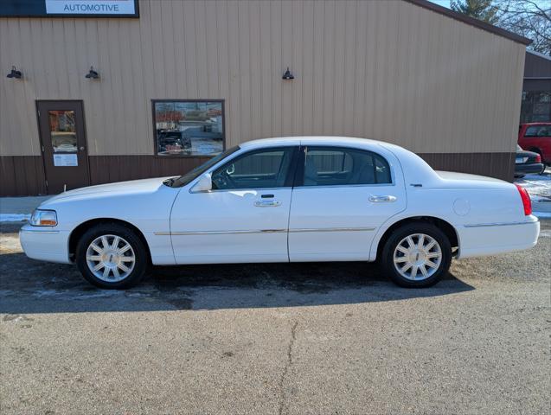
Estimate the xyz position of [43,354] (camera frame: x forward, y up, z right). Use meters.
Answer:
(3.25, -1.08, -1.71)

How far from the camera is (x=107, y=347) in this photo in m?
3.33

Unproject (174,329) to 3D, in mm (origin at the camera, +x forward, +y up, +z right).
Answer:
(3617, -1007, -833)

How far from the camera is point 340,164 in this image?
4633 mm

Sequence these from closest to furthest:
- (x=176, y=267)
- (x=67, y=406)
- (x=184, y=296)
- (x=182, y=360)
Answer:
(x=67, y=406) < (x=182, y=360) < (x=184, y=296) < (x=176, y=267)

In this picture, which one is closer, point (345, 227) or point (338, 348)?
point (338, 348)

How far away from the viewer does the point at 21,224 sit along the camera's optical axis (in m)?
7.57

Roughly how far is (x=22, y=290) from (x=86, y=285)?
0.62 meters

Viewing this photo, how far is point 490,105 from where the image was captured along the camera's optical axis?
33.9 feet

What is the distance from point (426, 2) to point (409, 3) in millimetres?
370

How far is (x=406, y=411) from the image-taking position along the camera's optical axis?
2.60m

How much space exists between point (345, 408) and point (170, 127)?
8.59 m

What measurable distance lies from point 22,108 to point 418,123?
901 cm

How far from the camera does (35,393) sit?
2.77 m

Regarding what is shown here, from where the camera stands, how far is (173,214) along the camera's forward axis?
433cm

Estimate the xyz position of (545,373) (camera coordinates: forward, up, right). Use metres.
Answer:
(3.00, -1.13, 1.84)

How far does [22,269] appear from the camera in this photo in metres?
5.16

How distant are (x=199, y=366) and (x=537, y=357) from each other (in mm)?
2449

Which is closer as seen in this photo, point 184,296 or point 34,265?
point 184,296

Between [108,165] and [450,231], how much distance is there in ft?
26.4

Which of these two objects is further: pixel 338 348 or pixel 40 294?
pixel 40 294

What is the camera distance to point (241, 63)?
9867mm

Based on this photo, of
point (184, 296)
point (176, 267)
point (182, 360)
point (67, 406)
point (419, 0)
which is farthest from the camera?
point (419, 0)
